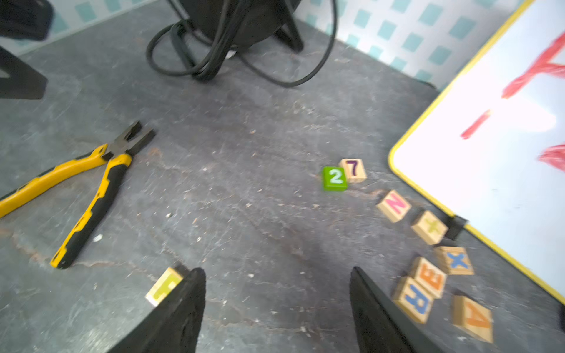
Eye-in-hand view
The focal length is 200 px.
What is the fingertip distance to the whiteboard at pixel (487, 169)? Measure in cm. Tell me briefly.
Approximately 29 centimetres.
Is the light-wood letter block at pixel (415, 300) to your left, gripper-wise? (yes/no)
no
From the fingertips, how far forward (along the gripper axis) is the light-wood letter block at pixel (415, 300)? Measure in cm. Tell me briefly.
7 centimetres.
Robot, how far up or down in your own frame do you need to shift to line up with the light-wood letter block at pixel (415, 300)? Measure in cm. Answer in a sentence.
Shift 13 centimetres down to line up.
